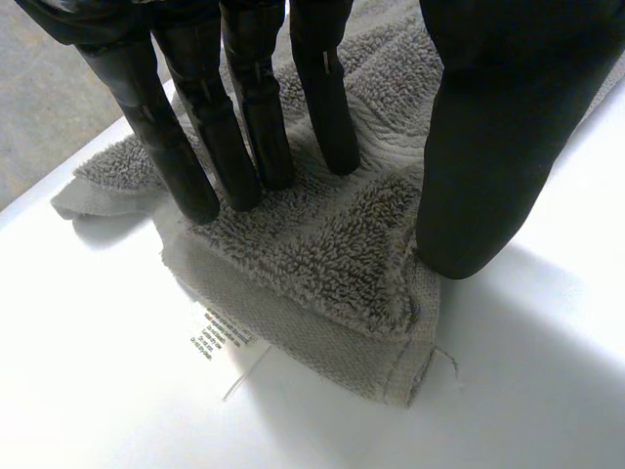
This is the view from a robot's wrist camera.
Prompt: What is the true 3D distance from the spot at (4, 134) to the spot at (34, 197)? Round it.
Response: Close to 4in.

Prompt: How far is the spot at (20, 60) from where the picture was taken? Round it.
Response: 21in.

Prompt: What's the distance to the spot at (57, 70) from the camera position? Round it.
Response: Roughly 22in from the viewpoint.

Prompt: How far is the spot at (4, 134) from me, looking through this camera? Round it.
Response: About 22in from the camera.

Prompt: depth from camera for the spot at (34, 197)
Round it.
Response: About 21in from the camera.

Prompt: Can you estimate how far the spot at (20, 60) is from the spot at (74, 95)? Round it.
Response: Best guess: 3in.

